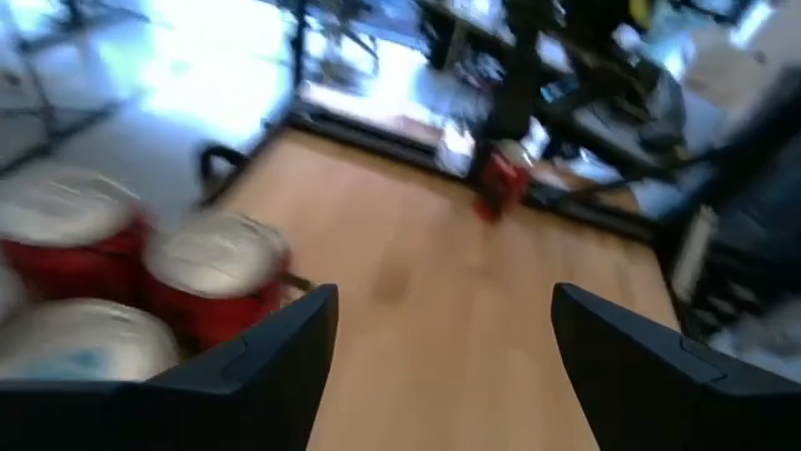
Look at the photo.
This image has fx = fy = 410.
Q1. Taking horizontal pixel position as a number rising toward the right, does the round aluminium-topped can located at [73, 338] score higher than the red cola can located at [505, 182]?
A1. no

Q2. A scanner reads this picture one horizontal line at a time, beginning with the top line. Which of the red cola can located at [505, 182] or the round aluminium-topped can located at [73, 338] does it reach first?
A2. the red cola can

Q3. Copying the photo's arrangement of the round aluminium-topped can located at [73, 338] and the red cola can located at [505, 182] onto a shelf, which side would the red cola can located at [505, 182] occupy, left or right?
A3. right

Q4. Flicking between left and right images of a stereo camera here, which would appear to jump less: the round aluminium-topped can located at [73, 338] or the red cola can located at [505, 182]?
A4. the red cola can

